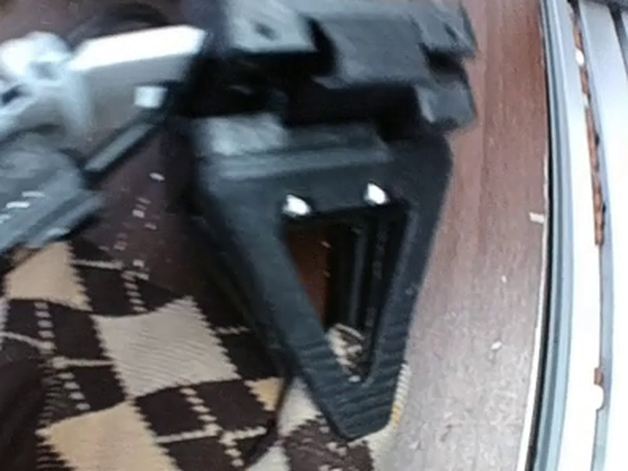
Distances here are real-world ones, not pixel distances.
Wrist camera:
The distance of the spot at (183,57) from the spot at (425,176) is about 2.6 inches.
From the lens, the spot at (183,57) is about 4.6 inches away.
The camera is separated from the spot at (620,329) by 6.7 inches.
